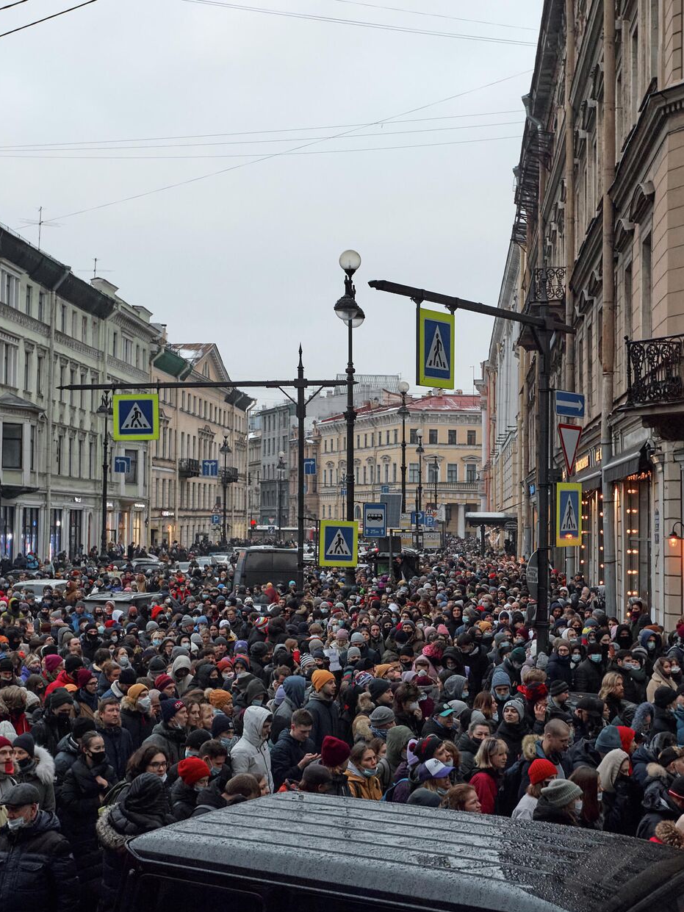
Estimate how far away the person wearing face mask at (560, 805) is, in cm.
728.1
